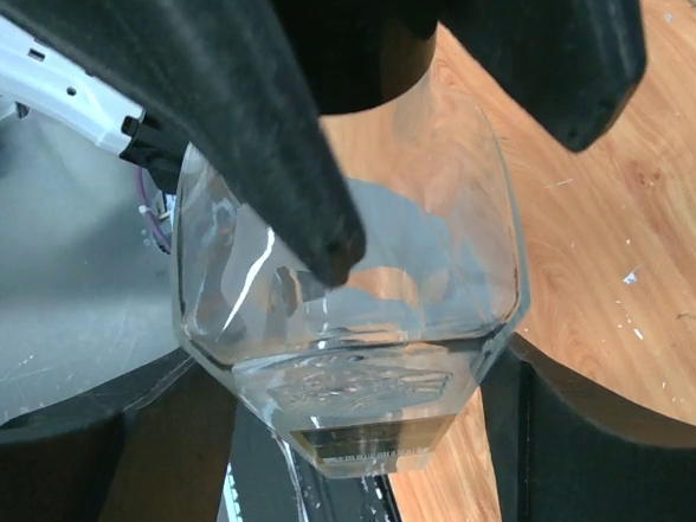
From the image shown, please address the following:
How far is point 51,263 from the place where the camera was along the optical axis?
22.42 inches

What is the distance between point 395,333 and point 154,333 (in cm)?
45.7

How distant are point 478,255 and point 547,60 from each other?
34mm

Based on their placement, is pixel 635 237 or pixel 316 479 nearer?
pixel 635 237

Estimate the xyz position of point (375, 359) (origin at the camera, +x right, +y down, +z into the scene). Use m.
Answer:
(0.005, 0.017, 0.089)

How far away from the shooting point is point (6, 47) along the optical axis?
0.33 metres

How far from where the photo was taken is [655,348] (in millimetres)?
347

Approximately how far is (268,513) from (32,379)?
0.960 ft

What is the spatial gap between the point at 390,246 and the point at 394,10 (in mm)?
35

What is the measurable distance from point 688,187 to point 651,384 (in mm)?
152

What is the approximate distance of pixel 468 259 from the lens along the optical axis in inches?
3.30

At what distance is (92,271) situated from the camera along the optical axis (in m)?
0.55

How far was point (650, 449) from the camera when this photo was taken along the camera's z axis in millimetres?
49

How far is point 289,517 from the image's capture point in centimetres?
40.1

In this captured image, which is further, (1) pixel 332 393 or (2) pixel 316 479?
(2) pixel 316 479

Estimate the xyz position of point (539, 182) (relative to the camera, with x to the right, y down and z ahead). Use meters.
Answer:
(0.158, -0.064, 0.410)

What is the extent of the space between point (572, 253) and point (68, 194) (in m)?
0.53

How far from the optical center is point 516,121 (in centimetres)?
43.2

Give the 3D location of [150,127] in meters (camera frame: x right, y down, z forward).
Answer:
(-0.135, -0.092, 0.361)

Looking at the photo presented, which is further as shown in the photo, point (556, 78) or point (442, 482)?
point (442, 482)

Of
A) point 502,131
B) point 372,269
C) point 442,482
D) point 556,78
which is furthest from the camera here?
point 502,131

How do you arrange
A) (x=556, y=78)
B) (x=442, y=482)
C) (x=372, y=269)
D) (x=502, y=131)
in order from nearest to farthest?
(x=556, y=78) → (x=372, y=269) → (x=442, y=482) → (x=502, y=131)

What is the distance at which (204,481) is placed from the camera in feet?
0.36
